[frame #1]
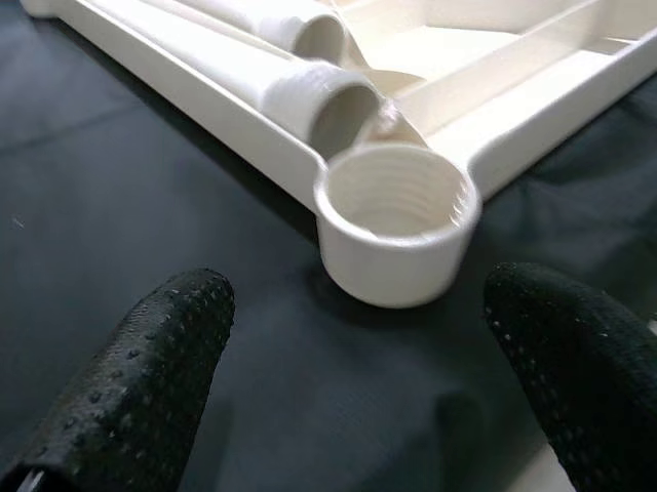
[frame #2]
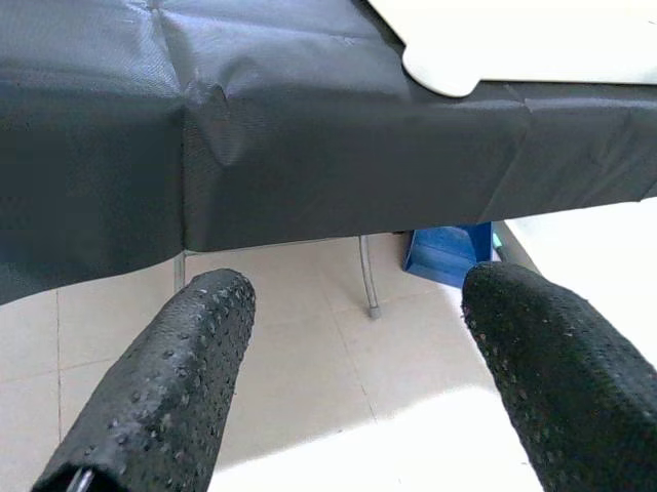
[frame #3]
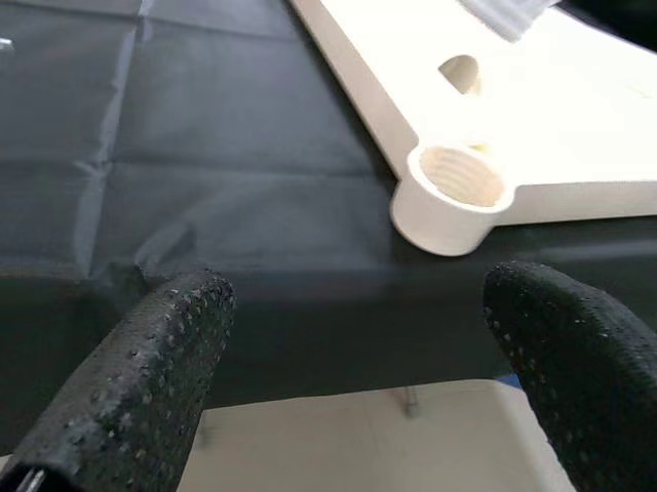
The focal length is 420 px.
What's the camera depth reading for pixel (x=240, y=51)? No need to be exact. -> roughly 15 inches
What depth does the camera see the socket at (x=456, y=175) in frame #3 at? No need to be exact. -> roughly 10 inches
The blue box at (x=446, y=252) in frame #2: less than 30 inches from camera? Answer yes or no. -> no
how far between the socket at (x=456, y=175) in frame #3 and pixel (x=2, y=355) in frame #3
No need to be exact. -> roughly 10 inches
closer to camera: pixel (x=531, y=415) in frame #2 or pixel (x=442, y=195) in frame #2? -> pixel (x=531, y=415) in frame #2
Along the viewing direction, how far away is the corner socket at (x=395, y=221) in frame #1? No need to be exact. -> roughly 8 inches
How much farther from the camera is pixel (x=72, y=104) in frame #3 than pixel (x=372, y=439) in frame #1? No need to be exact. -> 6 inches
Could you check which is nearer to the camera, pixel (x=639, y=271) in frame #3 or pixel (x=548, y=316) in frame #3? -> pixel (x=548, y=316) in frame #3
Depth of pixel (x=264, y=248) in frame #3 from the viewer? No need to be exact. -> roughly 9 inches
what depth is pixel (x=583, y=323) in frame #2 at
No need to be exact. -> roughly 3 inches
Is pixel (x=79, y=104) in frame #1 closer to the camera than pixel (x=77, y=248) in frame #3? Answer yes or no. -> no
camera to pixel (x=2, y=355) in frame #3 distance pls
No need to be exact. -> roughly 7 inches
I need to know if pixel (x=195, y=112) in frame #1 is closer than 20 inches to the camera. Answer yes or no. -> yes
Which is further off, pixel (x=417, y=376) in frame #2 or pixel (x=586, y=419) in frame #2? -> pixel (x=417, y=376) in frame #2
